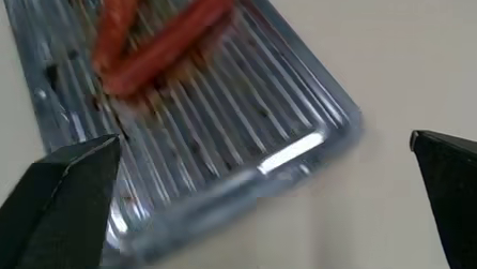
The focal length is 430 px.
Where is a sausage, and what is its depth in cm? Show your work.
Pixel: (205, 12)
Opposite edges: (161, 31), (182, 56)
Apparent size = √((182 - 161)² + (56 - 31)²) = 33 px
Physical size ≈ 1.7 cm
Distance from the camera = focal length · physical size / apparent size = 430 · 1.7 / 33 = 22.2 cm
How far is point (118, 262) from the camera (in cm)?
17.6
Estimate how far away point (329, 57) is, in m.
0.244
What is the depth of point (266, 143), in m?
0.210
